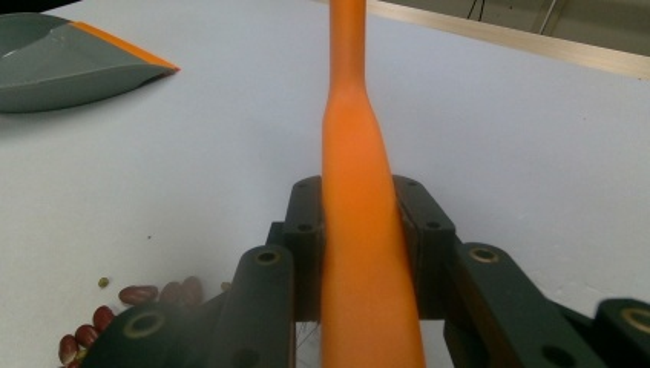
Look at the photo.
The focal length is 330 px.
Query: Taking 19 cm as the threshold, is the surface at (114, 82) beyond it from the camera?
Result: Yes
